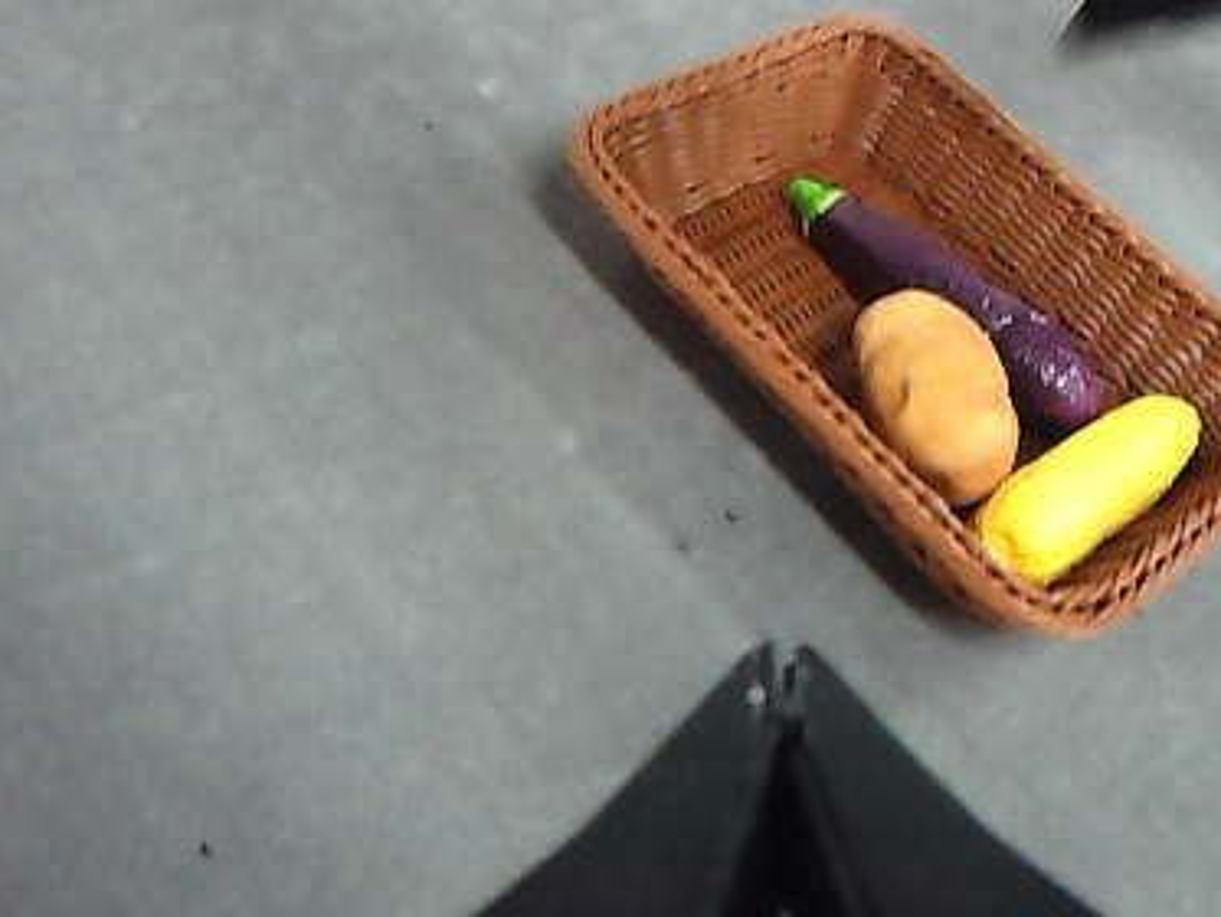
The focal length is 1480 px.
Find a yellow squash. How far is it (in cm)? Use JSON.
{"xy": [1101, 476], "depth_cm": 55.5}
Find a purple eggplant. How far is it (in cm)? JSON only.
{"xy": [882, 253], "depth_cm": 64.7}
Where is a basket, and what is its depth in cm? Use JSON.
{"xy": [846, 99], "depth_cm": 70.9}
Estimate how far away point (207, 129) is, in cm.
64.0
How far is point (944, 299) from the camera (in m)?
0.62
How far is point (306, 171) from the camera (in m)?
0.64
